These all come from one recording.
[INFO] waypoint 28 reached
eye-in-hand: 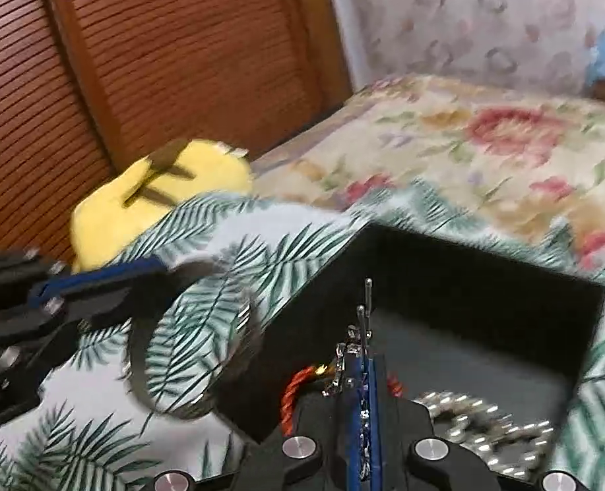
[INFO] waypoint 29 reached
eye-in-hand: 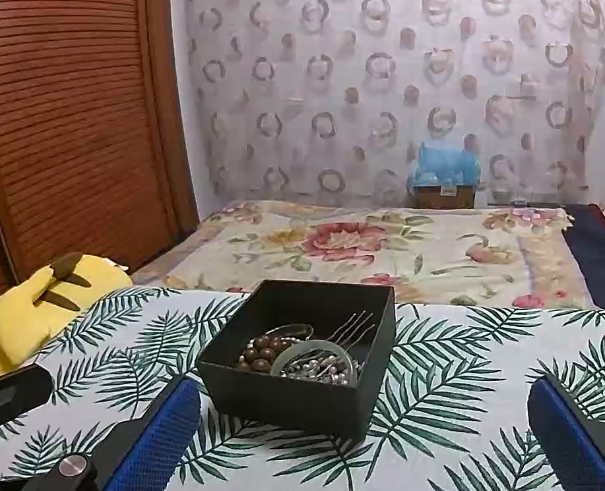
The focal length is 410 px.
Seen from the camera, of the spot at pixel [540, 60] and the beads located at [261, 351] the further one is the spot at pixel [540, 60].
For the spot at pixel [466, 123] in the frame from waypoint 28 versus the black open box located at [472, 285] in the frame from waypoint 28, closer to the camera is the black open box located at [472, 285] in the frame from waypoint 28.
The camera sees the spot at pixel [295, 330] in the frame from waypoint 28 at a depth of 18.9 cm.
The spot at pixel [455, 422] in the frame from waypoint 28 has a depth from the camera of 16.0 cm.
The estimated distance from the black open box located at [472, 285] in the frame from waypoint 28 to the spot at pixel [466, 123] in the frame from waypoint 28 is 99.4 cm.
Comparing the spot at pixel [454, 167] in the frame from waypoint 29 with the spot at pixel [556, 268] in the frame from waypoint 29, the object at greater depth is the spot at pixel [454, 167] in the frame from waypoint 29.
